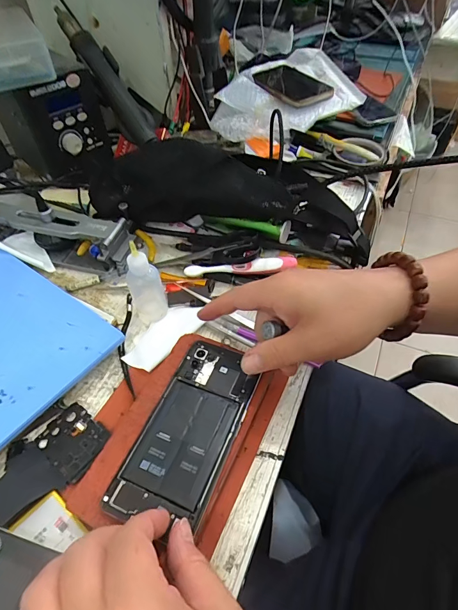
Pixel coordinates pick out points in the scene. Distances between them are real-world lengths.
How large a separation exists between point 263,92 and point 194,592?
720mm

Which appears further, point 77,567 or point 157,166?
point 157,166

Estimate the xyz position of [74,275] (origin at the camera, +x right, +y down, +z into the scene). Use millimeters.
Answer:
(-201, -38, 473)

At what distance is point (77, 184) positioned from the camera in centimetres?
59.6

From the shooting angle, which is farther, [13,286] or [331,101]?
[331,101]

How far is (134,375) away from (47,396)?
0.081 m

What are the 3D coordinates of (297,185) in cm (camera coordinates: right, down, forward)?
(8.6, -15.0, 45.5)

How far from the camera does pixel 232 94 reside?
646mm

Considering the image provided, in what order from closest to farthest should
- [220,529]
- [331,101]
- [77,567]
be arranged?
[77,567]
[220,529]
[331,101]

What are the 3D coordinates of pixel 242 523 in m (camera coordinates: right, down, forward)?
(0.011, 0.171, 0.285)

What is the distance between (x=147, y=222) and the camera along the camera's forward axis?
0.515 meters

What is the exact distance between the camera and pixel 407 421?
0.506m

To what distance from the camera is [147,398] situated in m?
0.323

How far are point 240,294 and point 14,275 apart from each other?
0.310 metres

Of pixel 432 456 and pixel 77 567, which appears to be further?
pixel 432 456

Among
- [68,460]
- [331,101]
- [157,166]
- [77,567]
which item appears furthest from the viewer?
[331,101]

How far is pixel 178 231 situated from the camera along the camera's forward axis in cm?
51.9

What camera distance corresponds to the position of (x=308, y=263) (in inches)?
18.77

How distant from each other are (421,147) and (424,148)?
0.130 feet

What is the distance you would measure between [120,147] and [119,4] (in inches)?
7.83

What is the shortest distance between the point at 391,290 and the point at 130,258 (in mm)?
240

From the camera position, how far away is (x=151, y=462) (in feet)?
0.908

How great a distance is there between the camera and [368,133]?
65.8 centimetres
